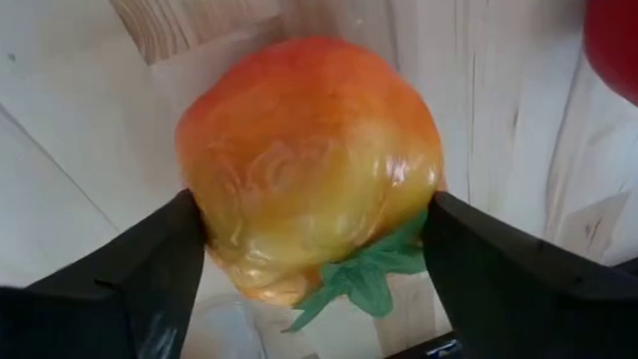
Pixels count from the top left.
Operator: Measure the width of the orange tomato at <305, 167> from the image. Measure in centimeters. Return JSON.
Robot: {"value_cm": 6.0}
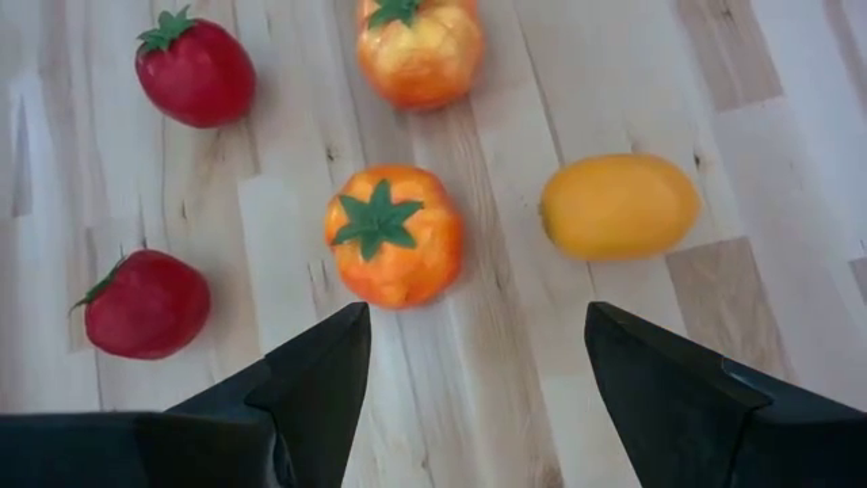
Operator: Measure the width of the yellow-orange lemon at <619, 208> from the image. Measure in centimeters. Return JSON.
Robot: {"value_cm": 5.3}
